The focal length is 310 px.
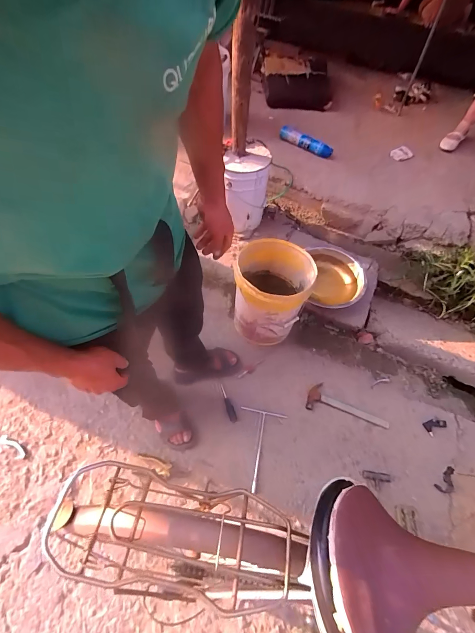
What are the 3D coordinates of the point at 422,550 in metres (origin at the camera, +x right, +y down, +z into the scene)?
(0.226, 0.287, 0.381)

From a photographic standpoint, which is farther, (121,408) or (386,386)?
(386,386)

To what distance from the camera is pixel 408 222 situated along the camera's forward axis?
5.725 feet

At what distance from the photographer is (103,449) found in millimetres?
1137

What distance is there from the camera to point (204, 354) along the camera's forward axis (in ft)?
4.412

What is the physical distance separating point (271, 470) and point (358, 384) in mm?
526

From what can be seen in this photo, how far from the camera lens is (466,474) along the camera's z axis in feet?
3.757

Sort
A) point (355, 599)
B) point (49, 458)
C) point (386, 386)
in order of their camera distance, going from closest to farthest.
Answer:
point (355, 599), point (49, 458), point (386, 386)

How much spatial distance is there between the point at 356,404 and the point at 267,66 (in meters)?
2.429

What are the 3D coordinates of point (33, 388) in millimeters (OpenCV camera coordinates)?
(-807, 284, 1227)

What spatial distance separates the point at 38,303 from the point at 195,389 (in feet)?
2.994

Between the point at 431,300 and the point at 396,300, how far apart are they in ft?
0.668

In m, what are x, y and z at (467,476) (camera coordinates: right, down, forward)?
(0.847, 0.587, 1.142)

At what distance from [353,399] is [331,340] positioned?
0.312 meters

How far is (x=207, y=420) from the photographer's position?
1.237m

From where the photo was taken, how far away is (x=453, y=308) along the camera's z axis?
170.0cm

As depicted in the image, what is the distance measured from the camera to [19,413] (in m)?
1.190

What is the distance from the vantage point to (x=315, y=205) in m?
1.793

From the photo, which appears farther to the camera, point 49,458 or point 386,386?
point 386,386

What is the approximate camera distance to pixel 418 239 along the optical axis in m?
1.758

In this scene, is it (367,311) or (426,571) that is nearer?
(426,571)

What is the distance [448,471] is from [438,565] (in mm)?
973

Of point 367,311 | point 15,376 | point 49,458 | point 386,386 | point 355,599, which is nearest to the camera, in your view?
point 355,599
